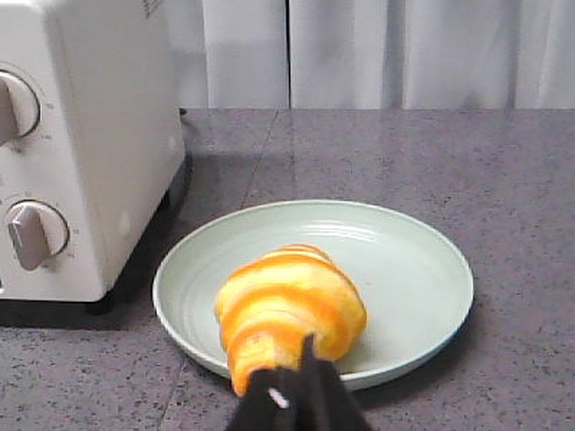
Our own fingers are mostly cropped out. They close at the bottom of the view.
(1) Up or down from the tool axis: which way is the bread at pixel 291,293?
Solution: Down
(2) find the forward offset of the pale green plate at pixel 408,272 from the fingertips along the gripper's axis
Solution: 13.0in
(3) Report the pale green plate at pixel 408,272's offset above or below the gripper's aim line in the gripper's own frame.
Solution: 4.8in down
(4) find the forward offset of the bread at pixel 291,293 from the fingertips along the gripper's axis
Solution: 9.0in
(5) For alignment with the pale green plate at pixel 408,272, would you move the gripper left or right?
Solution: Right
